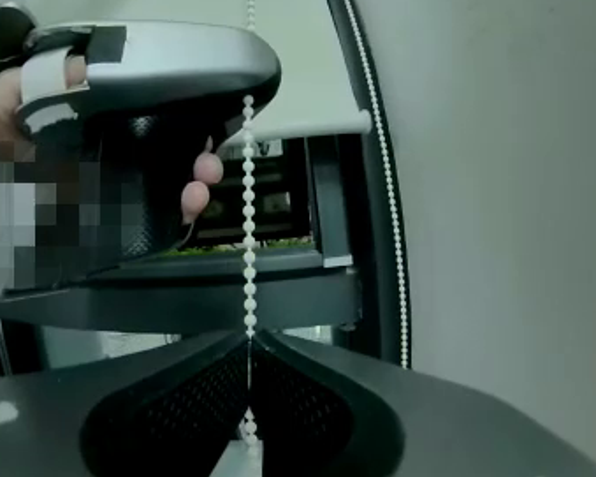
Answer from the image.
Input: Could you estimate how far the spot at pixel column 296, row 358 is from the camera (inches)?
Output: 3.4in.
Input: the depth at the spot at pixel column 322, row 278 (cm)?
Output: 31.3cm.
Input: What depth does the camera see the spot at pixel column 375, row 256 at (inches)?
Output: 10.5in.
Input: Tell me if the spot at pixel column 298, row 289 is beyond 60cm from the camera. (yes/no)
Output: No.
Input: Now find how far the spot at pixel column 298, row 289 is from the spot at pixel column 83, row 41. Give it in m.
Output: 0.293m.
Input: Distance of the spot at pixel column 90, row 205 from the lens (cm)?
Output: 9.9cm.
